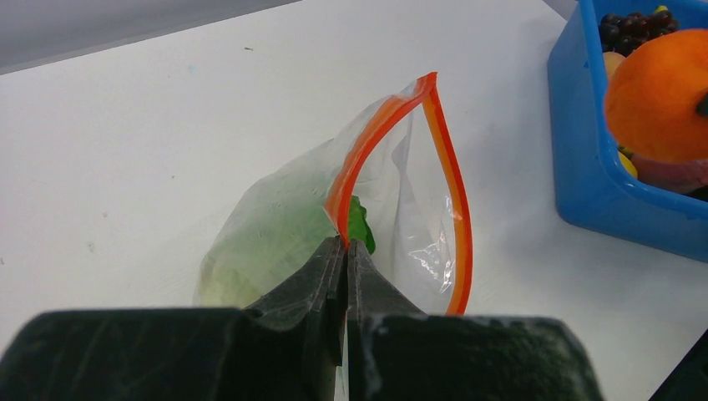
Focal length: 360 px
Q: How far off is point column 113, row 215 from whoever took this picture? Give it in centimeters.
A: The depth is 37.7 cm.
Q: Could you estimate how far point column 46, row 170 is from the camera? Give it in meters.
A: I'd say 0.388 m.
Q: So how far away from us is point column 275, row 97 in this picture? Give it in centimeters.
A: Looks like 48.4 cm.
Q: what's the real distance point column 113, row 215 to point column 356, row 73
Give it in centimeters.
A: 35.9 cm or so.
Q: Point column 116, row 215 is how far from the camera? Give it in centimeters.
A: Close to 37.7 cm.
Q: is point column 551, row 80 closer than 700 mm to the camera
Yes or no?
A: yes
